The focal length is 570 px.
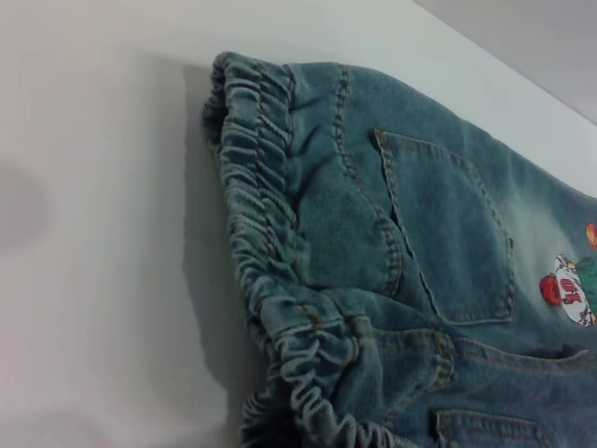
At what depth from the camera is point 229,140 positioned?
0.26 meters

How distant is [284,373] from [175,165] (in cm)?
10.7

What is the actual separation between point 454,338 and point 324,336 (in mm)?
101

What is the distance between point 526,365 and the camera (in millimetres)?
344

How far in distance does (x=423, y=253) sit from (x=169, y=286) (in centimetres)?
18.0

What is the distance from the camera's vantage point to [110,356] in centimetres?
21.1

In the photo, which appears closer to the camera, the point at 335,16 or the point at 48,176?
the point at 48,176

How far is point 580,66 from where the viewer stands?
0.57m

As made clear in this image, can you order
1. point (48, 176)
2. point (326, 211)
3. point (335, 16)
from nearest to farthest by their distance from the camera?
point (48, 176)
point (326, 211)
point (335, 16)

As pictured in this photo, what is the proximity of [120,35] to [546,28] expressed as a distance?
40.2 cm

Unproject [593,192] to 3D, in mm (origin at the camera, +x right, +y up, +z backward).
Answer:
(323, 37, -613)

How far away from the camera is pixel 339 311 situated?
259 millimetres

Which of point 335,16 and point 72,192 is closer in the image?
point 72,192

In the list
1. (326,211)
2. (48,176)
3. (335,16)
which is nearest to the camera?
(48,176)

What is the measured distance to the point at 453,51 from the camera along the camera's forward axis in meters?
0.50

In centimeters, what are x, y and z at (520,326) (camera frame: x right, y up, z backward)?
(16.2, -7.0, -40.6)

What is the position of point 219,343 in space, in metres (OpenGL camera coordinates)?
(-0.031, -0.050, -0.244)

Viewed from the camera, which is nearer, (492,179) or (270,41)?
(270,41)

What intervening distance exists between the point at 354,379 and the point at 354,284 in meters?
0.05

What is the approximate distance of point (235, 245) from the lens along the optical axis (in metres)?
0.25

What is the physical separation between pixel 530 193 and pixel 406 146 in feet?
0.58

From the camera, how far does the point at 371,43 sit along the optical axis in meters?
0.41

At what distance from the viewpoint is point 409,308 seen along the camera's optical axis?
29.5 cm
